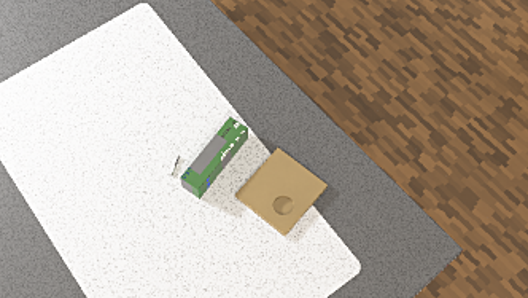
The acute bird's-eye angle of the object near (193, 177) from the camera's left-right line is 55°.
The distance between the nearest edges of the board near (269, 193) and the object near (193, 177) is 4 centimeters.
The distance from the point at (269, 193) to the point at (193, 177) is 11 centimeters.
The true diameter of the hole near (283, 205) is 3 centimeters.
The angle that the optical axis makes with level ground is 65°.
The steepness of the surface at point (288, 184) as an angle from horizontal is 0°.
